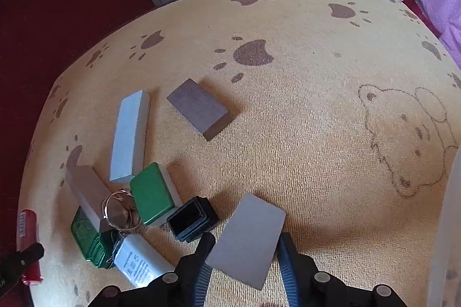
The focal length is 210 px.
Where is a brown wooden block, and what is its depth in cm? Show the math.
Pixel: (204, 112)
Edge pixels: (187, 120), (212, 96)
Span in pixels = √((212 − 187)² + (120 − 96)²) = 35 px
True span ≈ 2.7 cm
Distance = focal length × true span ÷ span in pixels = 210 × 2.7 ÷ 35 = 16.2 cm
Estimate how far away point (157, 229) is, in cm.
15.1
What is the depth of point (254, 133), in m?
0.15
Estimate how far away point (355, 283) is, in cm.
11.3
